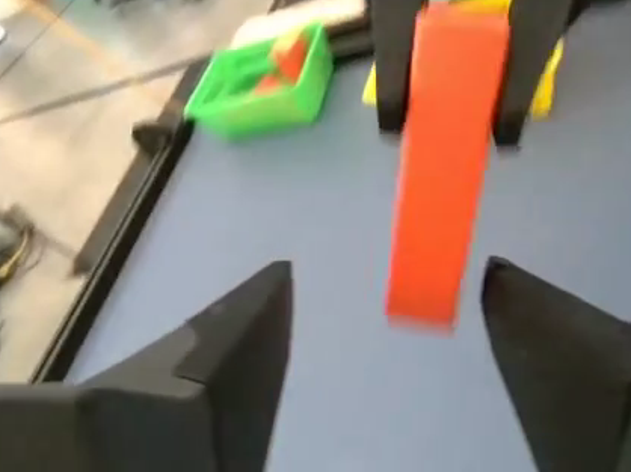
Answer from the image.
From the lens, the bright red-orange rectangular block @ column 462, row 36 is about 0.08 metres away.
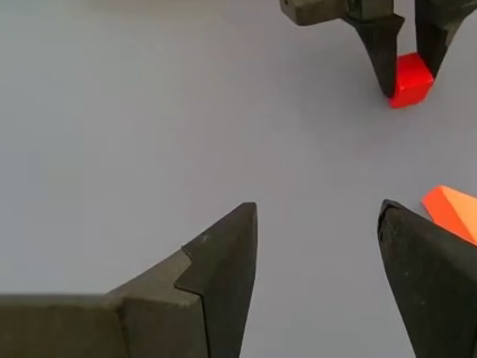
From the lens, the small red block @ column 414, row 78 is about 0.28 metres away.
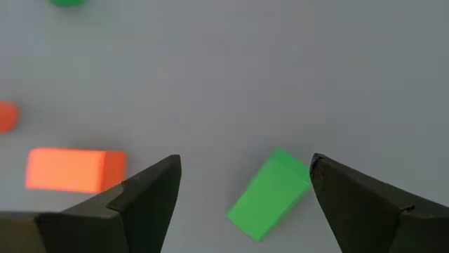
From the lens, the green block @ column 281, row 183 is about 0.15 metres away.
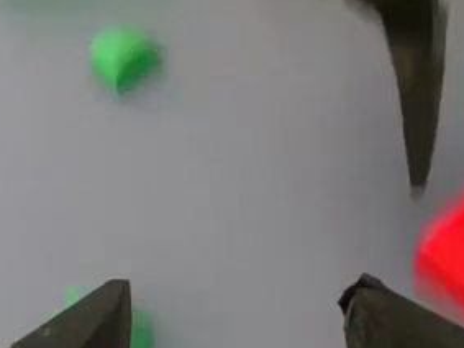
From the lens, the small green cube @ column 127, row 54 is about 0.31 metres away.
